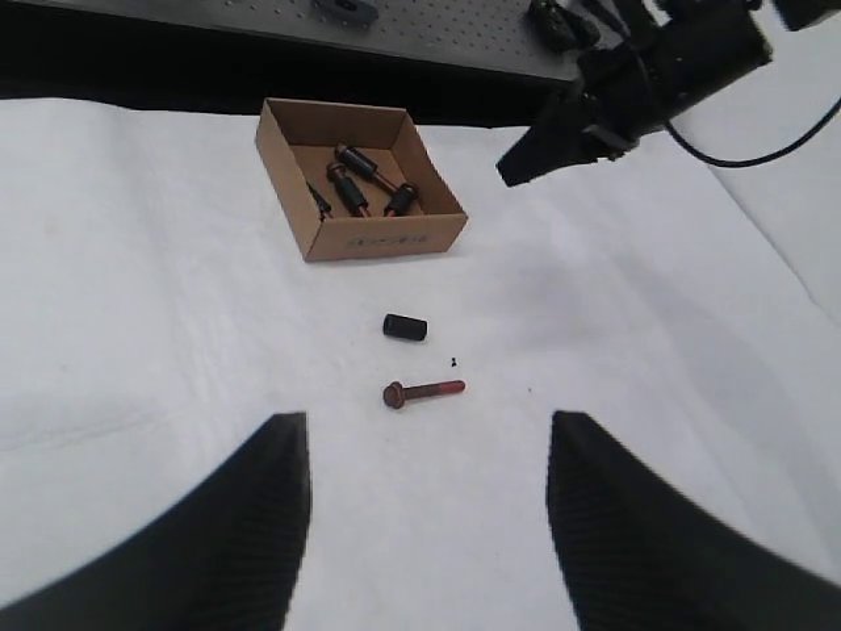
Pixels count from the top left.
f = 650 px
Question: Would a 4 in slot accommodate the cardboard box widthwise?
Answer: no

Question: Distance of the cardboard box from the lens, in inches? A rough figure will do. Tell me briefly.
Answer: 24 in or so.

